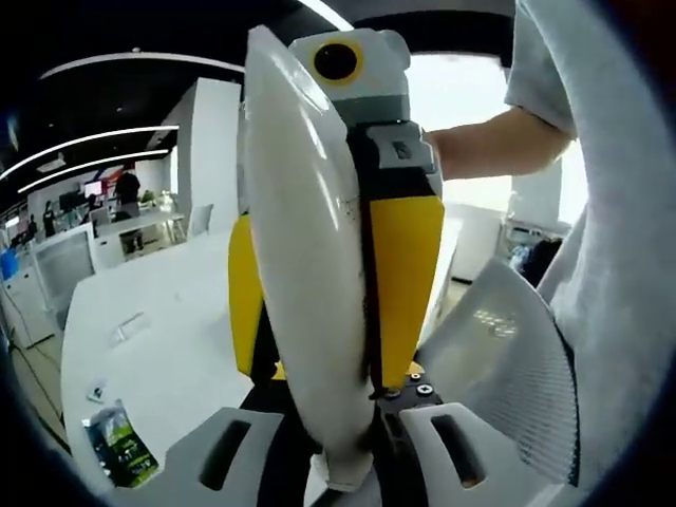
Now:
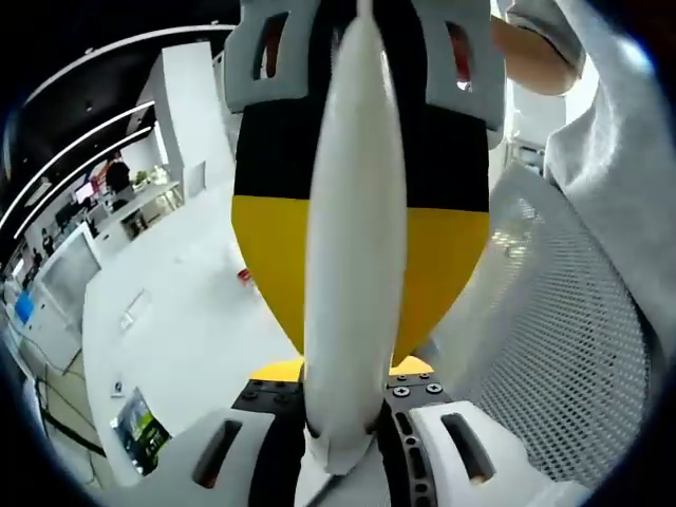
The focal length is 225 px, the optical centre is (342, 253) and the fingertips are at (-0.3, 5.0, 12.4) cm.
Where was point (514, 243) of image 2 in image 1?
[499, 322]
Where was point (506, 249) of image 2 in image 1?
[492, 326]
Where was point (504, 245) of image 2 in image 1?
[489, 323]
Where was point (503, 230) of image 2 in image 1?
[487, 310]
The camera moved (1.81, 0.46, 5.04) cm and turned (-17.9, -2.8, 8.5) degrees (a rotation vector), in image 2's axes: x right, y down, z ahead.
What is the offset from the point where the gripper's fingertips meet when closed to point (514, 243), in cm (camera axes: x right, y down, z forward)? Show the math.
Match in image 1: (499, 322)
Lens distortion: too large to triangulate
Depth ≈ 19.3 cm
Right of the camera ≈ 19.0 cm
Down from the camera ≈ -1.1 cm
Offset = (right, down, depth) − fingertips = (19.0, -1.1, 19.3) − (-0.3, 5.0, 12.4) = (19.3, -6.1, 6.9) cm
Is that point where the fingertips would close? no
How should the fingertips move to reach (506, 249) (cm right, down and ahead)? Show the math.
Match in image 1: (492, 326)
Lens distortion: too large to triangulate
Depth ≈ 20.5 cm
Right of the camera ≈ 18.6 cm
Down from the camera ≈ -0.4 cm
Offset = (right, down, depth) − fingertips = (18.6, -0.4, 20.5) − (-0.3, 5.0, 12.4) = (18.9, -5.4, 8.1) cm
Is that point where the fingertips would close? no
